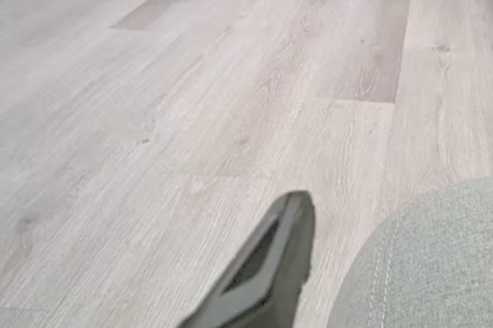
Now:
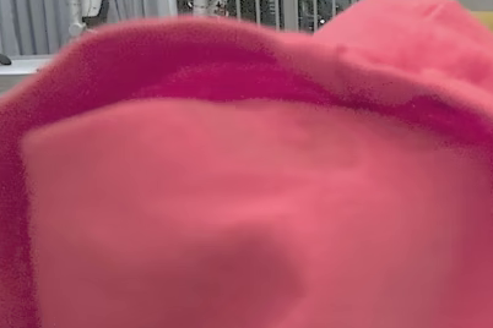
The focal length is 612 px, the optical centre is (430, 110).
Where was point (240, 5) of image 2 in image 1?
out of view
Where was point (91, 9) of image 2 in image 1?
out of view
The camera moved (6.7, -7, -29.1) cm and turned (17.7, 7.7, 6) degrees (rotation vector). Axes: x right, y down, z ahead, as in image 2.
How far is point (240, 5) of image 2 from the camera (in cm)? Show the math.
Match in image 1: out of view, so can't triangulate
Depth ≈ 394.9 cm
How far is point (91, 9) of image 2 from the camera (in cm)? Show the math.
Match in image 1: out of view, so can't triangulate
Depth ≈ 326.4 cm
